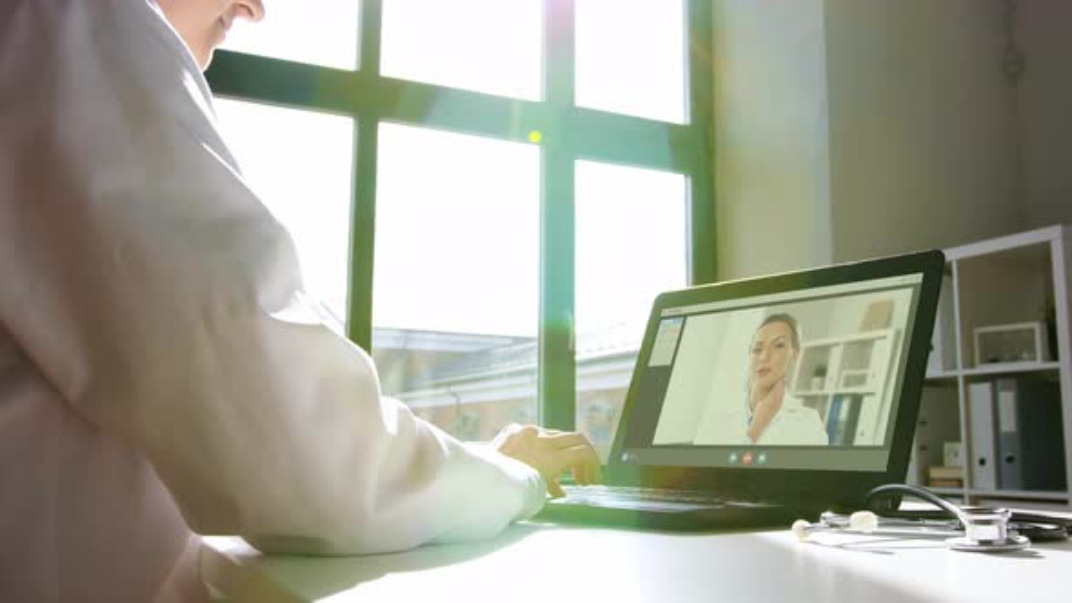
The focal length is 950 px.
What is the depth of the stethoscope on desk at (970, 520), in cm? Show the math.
Edge pixels: (795, 520), (1067, 537)
Actual size ≈ 21.8 cm
Apparent size = √((1067 − 795)² + (537 − 520)²) = 273 px
Depth = focal length × actual size ÷ apparent size = 950 × 21.8 ÷ 273 = 75.9 cm
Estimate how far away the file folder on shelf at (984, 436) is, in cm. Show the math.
Edge pixels: (980, 381), (984, 490)
Actual size ≈ 31.2 cm
Apparent size = √((984 − 980)² + (490 − 381)²) = 109 px
Depth = focal length × actual size ÷ apparent size = 950 × 31.2 ÷ 109 = 271.9 cm
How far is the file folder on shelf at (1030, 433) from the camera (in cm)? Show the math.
Edge pixels: (1026, 376), (1032, 490)
Actual size ≈ 32.2 cm
Apparent size = √((1032 − 1026)² + (490 − 376)²) = 114 px
Depth = focal length × actual size ÷ apparent size = 950 × 32.2 ÷ 114 = 268.3 cm
